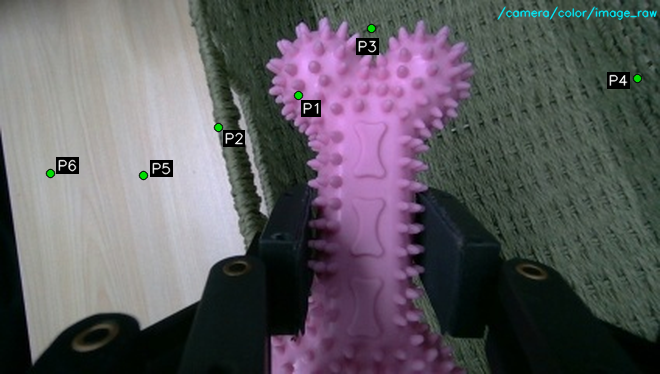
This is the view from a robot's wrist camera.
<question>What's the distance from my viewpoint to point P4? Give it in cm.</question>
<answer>roughly 23.5 cm</answer>
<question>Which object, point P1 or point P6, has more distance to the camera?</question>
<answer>point P6</answer>
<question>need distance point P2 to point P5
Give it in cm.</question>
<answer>roughly 17.3 cm</answer>
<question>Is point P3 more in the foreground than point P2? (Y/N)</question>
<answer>N</answer>
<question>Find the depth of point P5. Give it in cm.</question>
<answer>roughly 28.1 cm</answer>
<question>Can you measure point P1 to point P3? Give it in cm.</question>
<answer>roughly 21.3 cm</answer>
